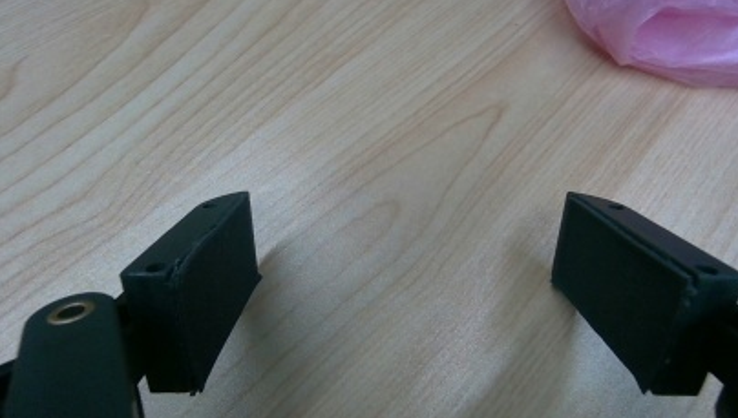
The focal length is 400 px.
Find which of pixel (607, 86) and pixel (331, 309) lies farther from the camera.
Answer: Pixel (607, 86)
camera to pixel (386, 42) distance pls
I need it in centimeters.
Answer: 14.1 cm
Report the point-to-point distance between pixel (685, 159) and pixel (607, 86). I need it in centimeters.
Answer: 3.3 cm
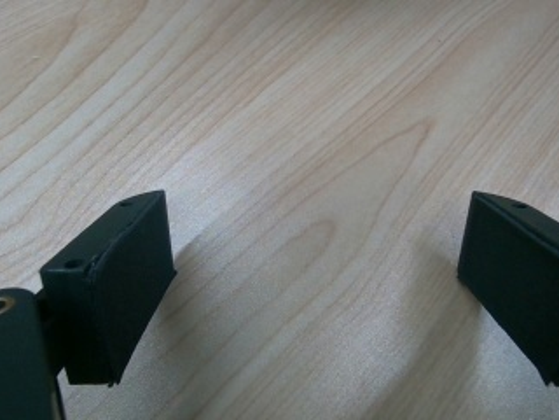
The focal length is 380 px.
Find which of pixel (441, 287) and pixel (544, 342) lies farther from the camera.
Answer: Pixel (441, 287)
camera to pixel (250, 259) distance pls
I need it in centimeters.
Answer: 10.4 cm
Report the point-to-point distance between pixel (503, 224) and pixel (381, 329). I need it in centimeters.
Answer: 3.9 cm
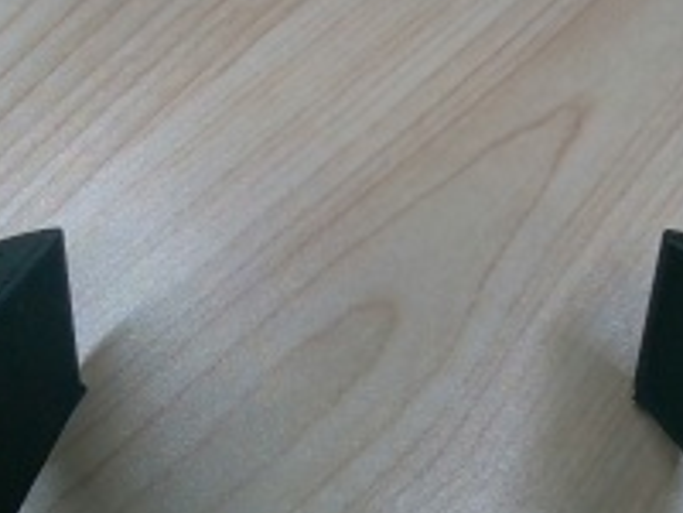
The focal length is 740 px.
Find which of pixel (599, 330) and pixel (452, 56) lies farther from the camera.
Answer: Pixel (452, 56)
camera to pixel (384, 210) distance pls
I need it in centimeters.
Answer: 11.5 cm
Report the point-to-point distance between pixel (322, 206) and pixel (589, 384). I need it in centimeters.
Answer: 4.6 cm
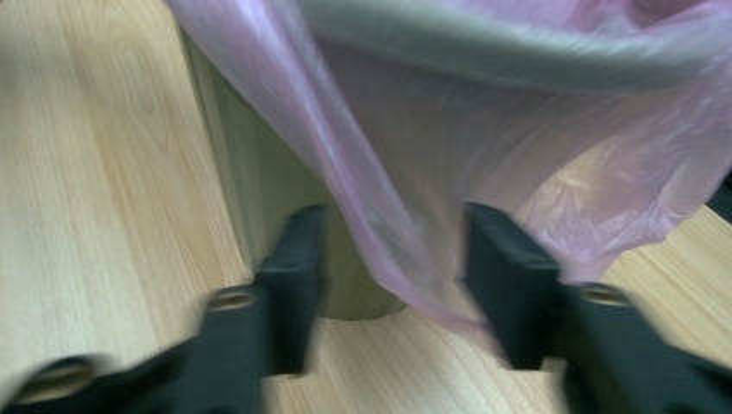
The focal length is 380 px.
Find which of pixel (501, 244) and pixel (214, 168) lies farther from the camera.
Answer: Pixel (214, 168)
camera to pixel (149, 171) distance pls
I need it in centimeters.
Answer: 27.9 cm
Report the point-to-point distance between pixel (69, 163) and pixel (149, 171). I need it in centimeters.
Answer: 5.3 cm
